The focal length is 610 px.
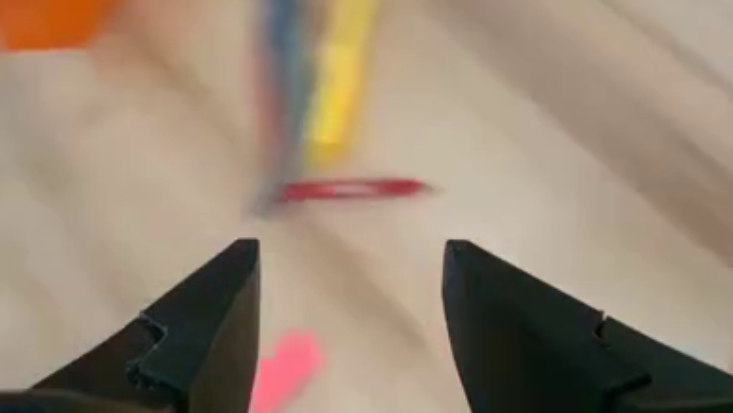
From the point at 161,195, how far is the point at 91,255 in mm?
71

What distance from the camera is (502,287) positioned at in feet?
0.292

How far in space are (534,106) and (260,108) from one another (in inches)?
5.62

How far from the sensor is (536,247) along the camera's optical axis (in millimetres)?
271

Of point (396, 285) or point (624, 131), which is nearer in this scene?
point (624, 131)

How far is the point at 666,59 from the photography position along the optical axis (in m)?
0.250

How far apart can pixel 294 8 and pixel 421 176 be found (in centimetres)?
11.4

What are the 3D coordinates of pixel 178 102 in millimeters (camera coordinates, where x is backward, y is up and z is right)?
(-354, 62, -113)

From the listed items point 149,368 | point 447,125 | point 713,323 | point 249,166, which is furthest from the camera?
point 249,166

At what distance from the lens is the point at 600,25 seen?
26.0 centimetres

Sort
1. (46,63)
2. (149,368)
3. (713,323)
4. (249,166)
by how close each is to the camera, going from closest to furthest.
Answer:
(149,368) → (713,323) → (249,166) → (46,63)

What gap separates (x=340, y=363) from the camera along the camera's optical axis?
1.013 ft

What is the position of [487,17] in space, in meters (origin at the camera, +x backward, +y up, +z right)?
(-0.279, 0.086, 0.054)

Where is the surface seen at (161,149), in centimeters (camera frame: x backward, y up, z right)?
(-35.9, 3.4, -12.5)

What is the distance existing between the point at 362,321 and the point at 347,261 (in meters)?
0.030

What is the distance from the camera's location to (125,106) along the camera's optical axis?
1.220 feet

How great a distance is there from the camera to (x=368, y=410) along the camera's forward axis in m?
0.303

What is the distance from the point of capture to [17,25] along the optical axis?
1.170 ft

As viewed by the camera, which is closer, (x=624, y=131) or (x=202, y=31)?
(x=624, y=131)

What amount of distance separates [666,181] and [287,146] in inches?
6.69

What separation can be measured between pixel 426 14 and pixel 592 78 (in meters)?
0.081

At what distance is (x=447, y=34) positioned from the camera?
11.27 inches

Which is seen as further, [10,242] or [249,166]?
[10,242]
